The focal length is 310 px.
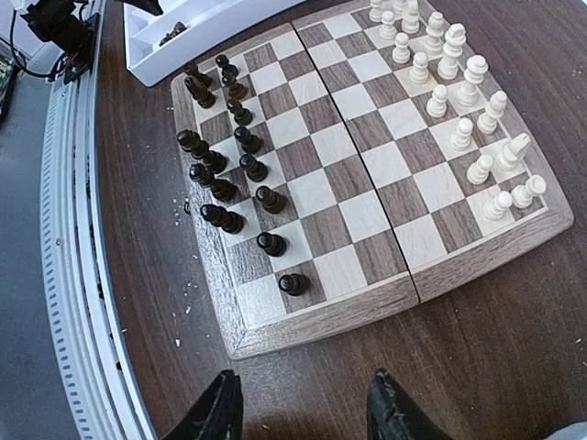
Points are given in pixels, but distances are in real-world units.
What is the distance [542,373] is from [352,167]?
8.95 inches

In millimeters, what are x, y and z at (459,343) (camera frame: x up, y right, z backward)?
(-93, 119, -198)

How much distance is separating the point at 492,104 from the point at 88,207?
0.42m

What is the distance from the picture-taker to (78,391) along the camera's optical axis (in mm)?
258

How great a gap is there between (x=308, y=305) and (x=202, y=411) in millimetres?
145

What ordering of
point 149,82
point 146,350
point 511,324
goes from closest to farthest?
point 511,324
point 146,350
point 149,82

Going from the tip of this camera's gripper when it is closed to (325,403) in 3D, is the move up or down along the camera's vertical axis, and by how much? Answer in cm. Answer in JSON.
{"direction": "down", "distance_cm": 8.8}

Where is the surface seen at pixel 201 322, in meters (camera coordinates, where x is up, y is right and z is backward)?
(-0.089, -0.083, -0.249)

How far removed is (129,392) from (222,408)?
0.26 m

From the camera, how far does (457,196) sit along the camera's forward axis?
0.20 meters

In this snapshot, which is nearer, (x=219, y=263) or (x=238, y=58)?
(x=219, y=263)

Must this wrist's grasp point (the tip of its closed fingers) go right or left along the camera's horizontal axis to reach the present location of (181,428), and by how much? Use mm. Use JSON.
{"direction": "left", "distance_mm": 29}

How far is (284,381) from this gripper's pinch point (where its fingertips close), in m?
0.15

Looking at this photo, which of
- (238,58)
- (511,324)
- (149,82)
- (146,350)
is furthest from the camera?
(149,82)

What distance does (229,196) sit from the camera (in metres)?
0.24

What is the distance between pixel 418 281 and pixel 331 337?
0.08 metres

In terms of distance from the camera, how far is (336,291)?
0.672 feet

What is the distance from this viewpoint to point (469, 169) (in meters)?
0.20

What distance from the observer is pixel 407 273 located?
19.6 centimetres

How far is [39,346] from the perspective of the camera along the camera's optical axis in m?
0.29

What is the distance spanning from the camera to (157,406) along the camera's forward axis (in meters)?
0.24

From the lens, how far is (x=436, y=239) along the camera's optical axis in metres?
0.20

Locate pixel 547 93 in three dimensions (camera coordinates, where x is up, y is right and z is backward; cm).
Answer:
(12.2, 24.6, -22.2)

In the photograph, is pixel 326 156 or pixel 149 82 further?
pixel 149 82

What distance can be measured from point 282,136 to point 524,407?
0.30 meters

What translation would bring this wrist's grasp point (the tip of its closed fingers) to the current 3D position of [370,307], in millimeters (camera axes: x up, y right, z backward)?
(-5, 46, -105)

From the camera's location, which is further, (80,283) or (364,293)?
(80,283)
